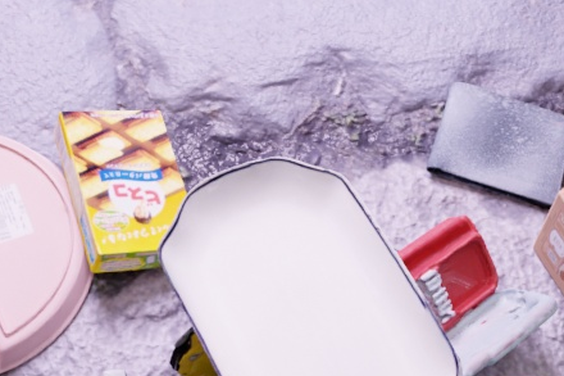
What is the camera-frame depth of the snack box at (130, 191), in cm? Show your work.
Edge pixels: (104, 110), (147, 269)
Actual size across the line of sight ~ 13.5 cm
Size in pixels = sqrt((147 - 104)**2 + (269 - 110)**2) = 165 px
Focal length ~ 1180 px
Depth = focal length * actual size / size in pixels = 1180 * 13.5 / 165 = 96.5 cm
